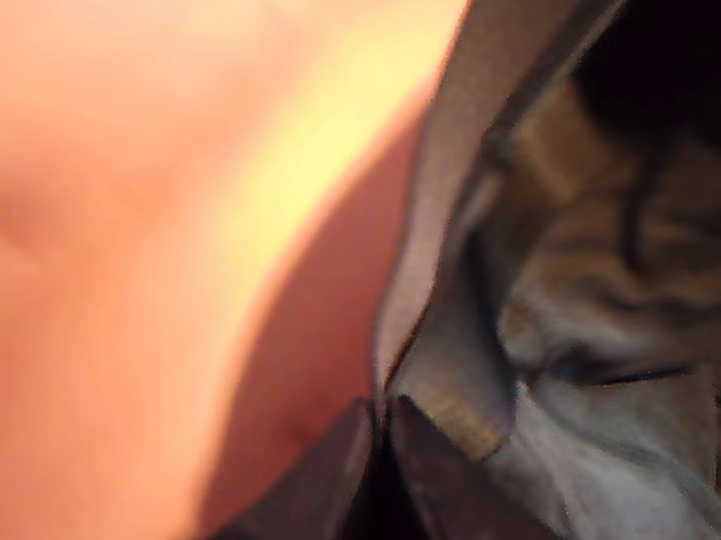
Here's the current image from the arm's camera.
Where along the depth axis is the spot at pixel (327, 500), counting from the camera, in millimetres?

96mm from the camera.

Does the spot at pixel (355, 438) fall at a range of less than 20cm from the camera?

Yep.

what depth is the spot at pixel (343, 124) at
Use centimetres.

That's 35.2cm.

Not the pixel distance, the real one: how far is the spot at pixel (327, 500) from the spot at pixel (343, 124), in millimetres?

Straight line: 273mm.

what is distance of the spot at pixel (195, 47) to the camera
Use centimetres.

Estimated at 36.4cm.

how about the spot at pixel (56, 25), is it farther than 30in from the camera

Nope.

